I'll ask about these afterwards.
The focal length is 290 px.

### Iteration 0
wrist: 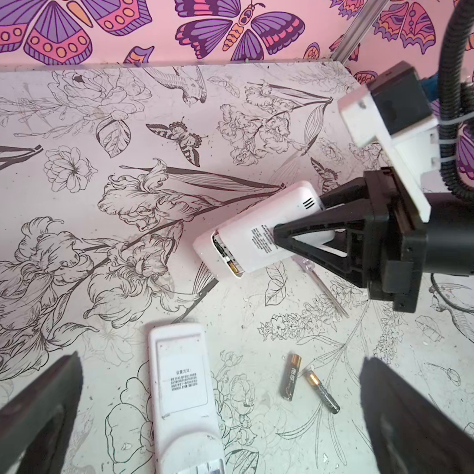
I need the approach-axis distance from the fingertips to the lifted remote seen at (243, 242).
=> ~0.170 m

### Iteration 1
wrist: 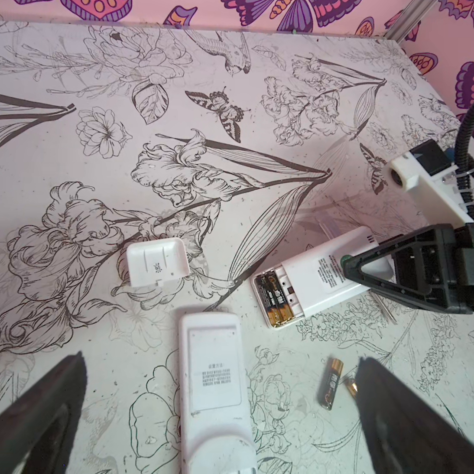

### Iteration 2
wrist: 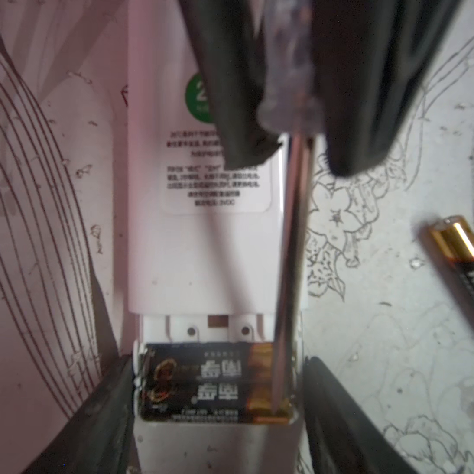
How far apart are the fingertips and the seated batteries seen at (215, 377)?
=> ~0.012 m
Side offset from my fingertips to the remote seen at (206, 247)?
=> left: 0.003 m
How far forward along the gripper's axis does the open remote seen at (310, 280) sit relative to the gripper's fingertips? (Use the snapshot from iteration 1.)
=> ~0.169 m
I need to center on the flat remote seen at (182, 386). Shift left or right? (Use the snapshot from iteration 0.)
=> left
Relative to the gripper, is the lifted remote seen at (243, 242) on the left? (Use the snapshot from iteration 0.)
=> no
